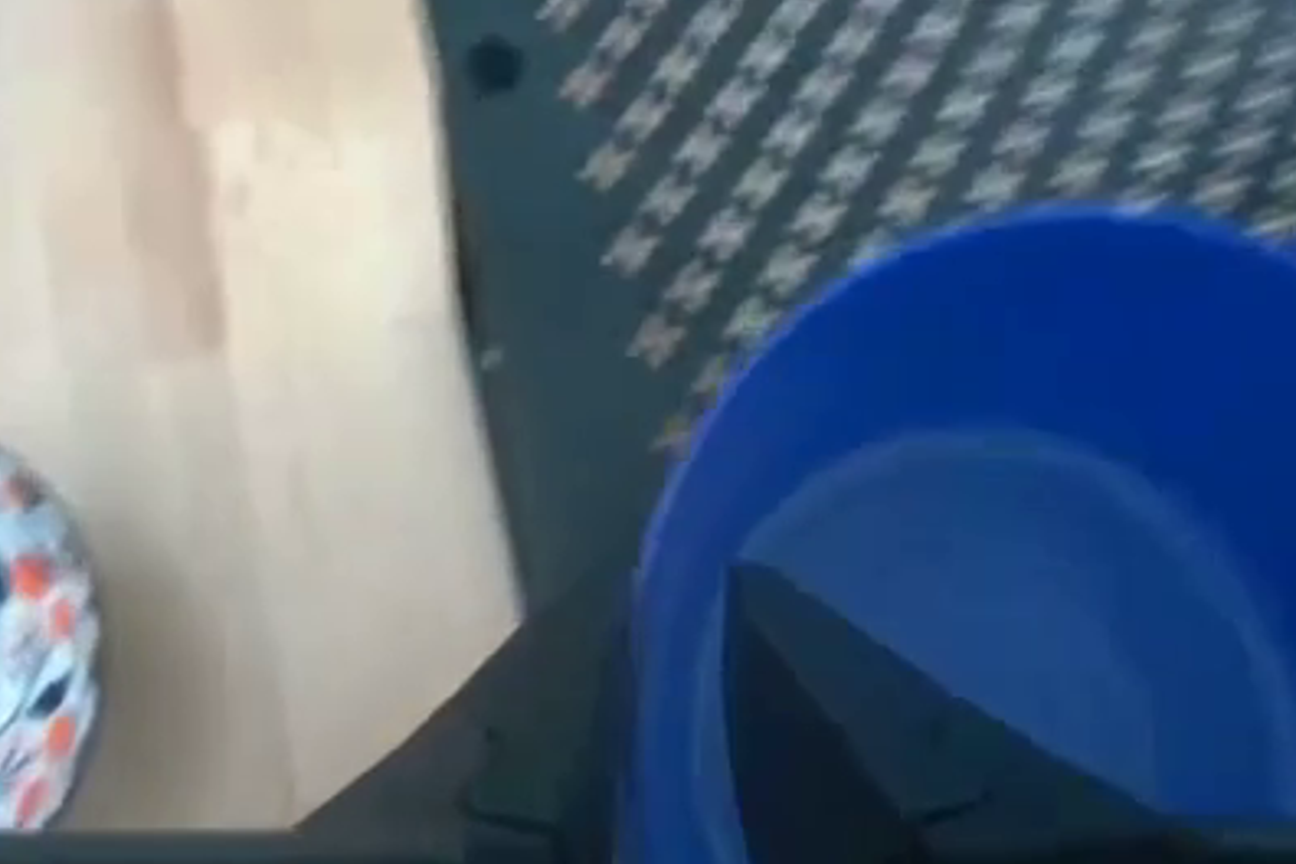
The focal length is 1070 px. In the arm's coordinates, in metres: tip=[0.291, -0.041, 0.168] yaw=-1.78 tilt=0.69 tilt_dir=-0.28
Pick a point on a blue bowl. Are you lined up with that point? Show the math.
Blue bowl: at (1186, 492)
Spot straight below the gripper: (581, 720)
Error right in the image ≈ 0.069 m
Error up in the image ≈ 0.019 m
Image right, in the arm's axes = (cos(yaw), sin(yaw)) = (cos(-1.78), sin(-1.78)) = (-0.208, -0.978)
Image up, in the arm's axes = (-sin(yaw), cos(yaw)) = (0.978, -0.208)
Move = error right × image right + error up × image up = 0.069 × (-0.208, -0.978) + 0.019 × (0.978, -0.208) = (0.004, -0.071) m
Goal = tip + move = (0.291, -0.041) + (0.004, -0.071) = (0.295, -0.112) m
Distance to move = √(0.004² + (-0.071)²) = 0.071 m
Lined up (within 0.02 m)? 0.071 ≥ 0.02, so no
